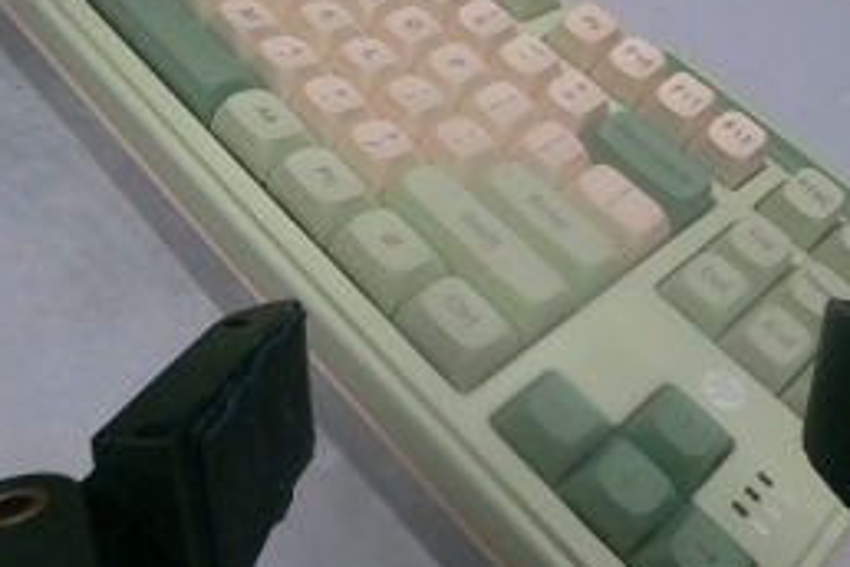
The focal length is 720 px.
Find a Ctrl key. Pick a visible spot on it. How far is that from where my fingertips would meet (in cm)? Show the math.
Where the fingertips would meet: at (559, 364), depth ≈ 11.2 cm
Ctrl key: at (462, 334), depth ≈ 14.8 cm
Ahead = object depth - fingertip depth = 14.8 - 11.2 = 3.6 cm
Right of the fingertips ≈ -1.7 cm
Down from the fingertips ≈ -0.4 cm
Total distance = √(ahead² + right² + down²) = √(3.6² + (-1.7)² + (-0.4)²) = 4.0 cm
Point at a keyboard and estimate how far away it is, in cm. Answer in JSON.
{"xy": [565, 245], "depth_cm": 16.8}
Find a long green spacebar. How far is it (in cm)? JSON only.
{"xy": [156, 24], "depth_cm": 18.2}
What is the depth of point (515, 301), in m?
0.157
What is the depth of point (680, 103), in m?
0.203
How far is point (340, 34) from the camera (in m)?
0.196
